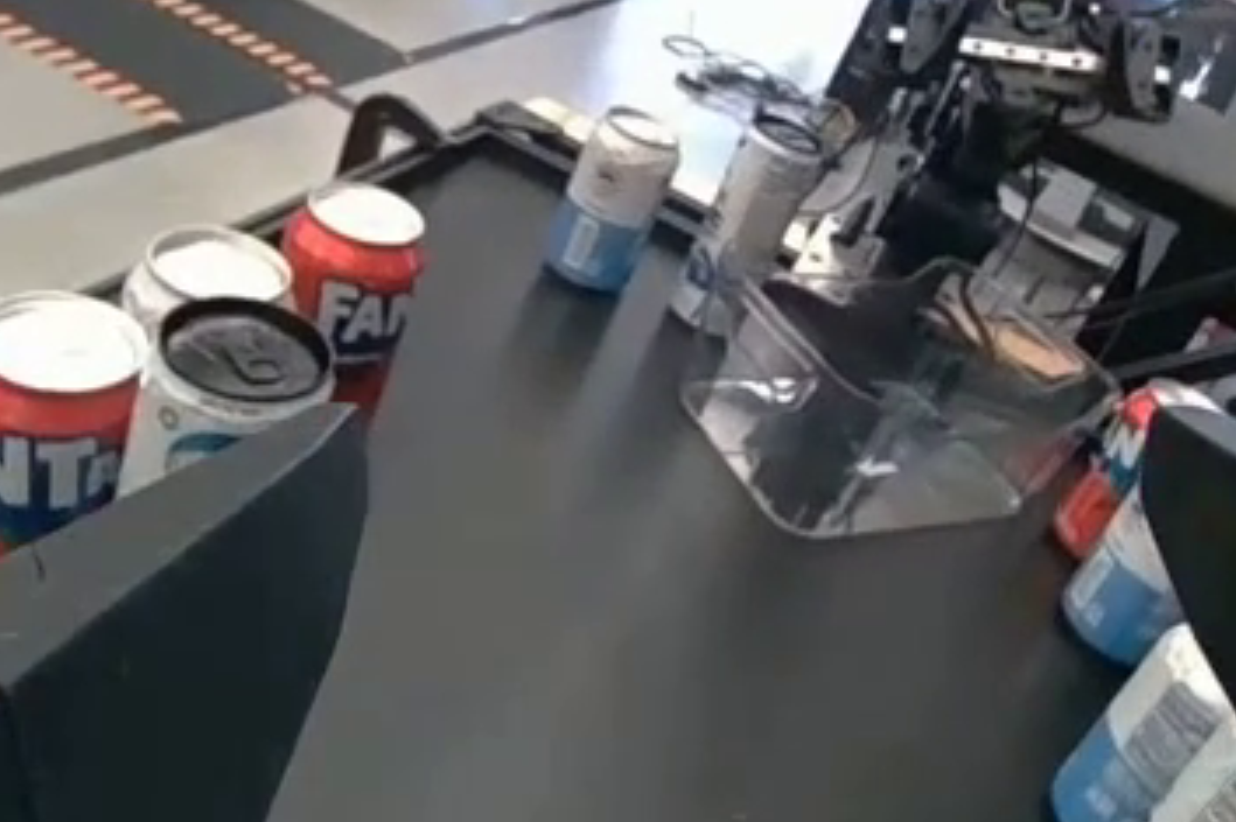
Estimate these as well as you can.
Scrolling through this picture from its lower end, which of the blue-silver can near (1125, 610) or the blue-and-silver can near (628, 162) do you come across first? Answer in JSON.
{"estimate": "the blue-silver can"}

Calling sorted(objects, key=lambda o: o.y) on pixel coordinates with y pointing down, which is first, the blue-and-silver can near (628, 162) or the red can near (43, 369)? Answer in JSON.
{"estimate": "the blue-and-silver can"}

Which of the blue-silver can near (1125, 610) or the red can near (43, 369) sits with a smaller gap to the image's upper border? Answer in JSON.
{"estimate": "the red can"}

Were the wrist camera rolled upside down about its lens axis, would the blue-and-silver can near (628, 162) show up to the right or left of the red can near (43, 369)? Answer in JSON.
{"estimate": "left"}

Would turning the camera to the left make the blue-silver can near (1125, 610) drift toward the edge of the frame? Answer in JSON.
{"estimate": "yes"}

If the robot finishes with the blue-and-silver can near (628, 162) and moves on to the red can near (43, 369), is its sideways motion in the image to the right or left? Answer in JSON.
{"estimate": "left"}

